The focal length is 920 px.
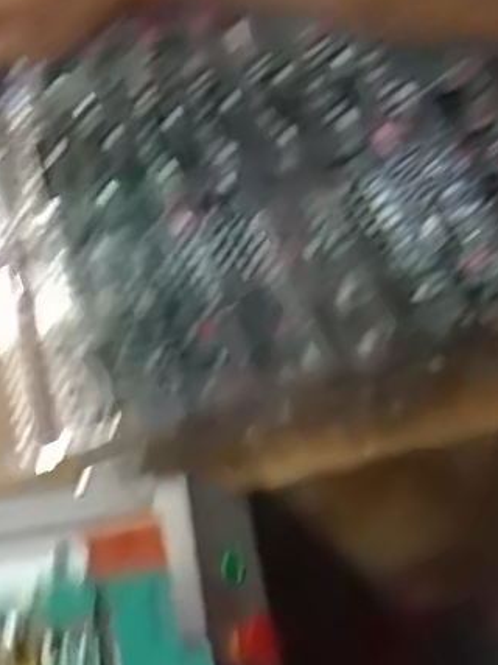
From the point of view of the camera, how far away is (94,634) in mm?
433

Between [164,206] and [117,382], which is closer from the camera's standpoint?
[117,382]

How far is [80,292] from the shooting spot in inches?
24.86

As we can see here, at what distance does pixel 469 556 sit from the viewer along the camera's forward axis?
2.801 ft

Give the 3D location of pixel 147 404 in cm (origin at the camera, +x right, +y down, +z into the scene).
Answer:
(-6.5, 4.6, 58.2)

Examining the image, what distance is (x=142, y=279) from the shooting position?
64.1 centimetres

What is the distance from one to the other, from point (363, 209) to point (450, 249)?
0.224ft

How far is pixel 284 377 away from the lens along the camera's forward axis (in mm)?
603

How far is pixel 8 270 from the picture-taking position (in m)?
0.631

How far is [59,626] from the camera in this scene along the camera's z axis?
1.421 feet

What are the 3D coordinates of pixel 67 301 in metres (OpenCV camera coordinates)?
(-0.123, -0.021, 0.626)

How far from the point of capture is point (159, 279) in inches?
25.22

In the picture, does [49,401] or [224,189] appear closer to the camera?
[49,401]

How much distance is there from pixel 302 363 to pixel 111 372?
0.417 ft

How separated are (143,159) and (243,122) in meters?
0.078

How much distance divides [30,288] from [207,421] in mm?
162

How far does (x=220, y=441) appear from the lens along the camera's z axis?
0.583 meters

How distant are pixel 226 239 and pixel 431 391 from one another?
17.7cm

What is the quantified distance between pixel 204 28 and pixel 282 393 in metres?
0.309

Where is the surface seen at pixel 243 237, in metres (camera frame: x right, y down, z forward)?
(-0.004, -0.066, 0.649)

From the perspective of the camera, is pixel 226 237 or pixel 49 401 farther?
pixel 226 237
